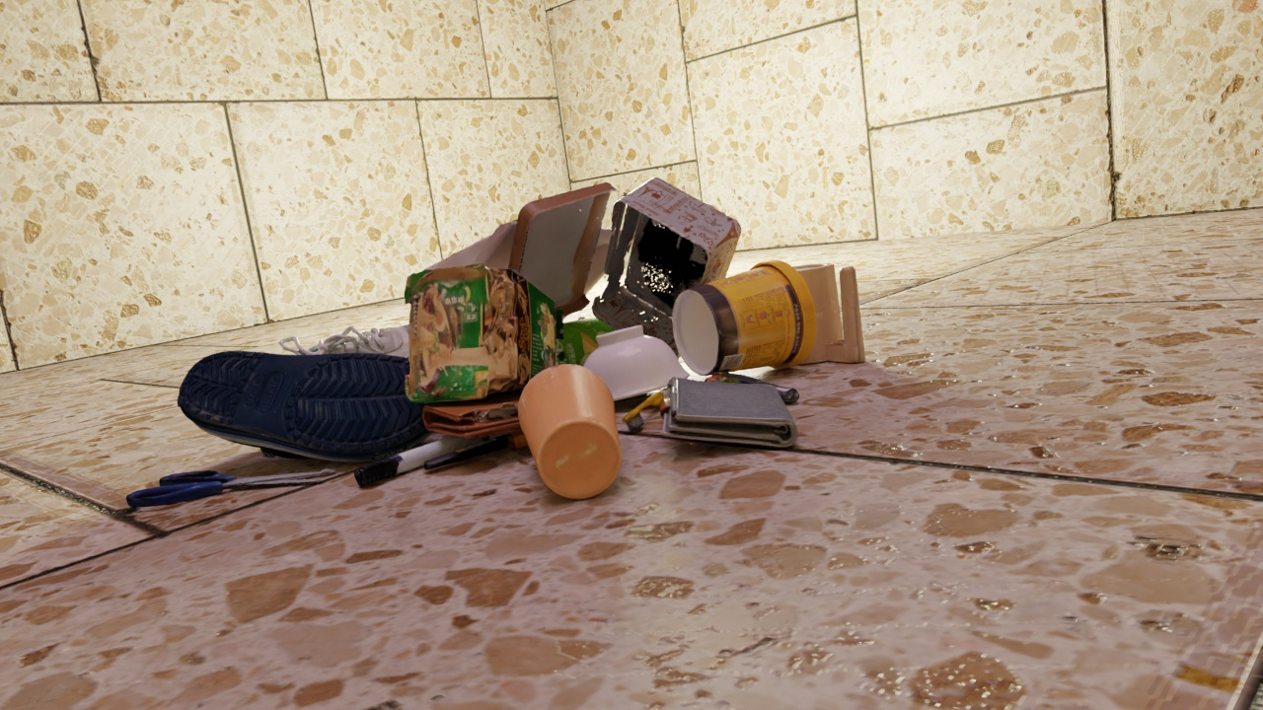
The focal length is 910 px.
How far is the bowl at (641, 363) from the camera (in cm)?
93.1
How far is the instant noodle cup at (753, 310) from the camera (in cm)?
96.0
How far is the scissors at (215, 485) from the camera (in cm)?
78.0
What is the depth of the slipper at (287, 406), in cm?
85.9
